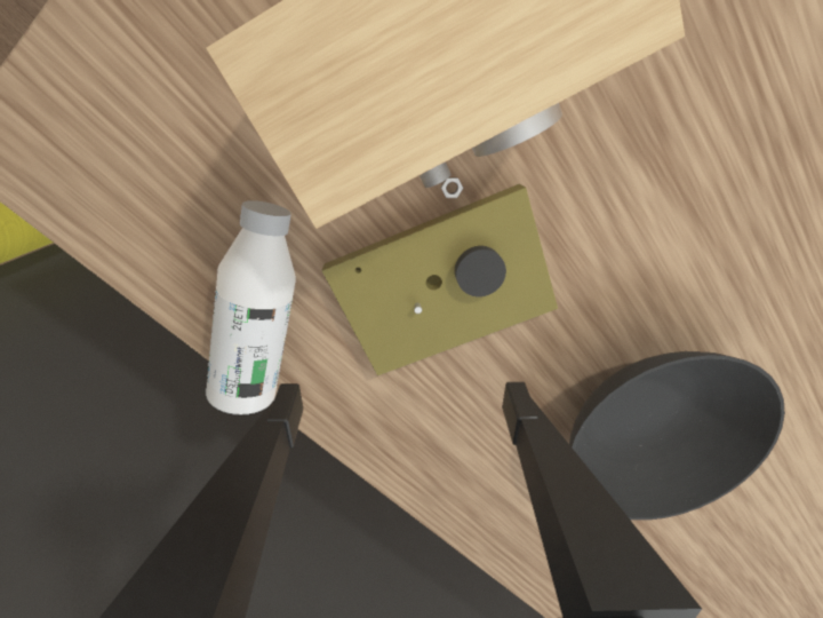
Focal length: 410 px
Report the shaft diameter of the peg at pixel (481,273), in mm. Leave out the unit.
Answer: 36
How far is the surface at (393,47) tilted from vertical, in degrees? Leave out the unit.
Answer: 90
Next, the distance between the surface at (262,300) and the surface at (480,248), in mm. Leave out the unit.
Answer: 151
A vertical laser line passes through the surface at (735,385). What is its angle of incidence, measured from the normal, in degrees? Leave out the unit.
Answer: 52
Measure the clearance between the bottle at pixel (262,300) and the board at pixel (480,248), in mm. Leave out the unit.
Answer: 18
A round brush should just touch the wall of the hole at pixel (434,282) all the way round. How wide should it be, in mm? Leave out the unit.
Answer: 12
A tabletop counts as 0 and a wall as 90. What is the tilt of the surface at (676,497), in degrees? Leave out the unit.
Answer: 65
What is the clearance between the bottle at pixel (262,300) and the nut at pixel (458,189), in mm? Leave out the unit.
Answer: 103
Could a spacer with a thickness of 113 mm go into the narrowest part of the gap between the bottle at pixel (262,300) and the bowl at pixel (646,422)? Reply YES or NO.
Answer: YES
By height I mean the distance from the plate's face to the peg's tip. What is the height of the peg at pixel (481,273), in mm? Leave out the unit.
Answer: 10
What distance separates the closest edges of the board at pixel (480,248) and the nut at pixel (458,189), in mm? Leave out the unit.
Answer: 9
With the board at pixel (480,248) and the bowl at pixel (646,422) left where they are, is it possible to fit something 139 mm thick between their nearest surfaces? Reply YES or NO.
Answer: NO
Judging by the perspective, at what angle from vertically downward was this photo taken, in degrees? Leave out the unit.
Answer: 26
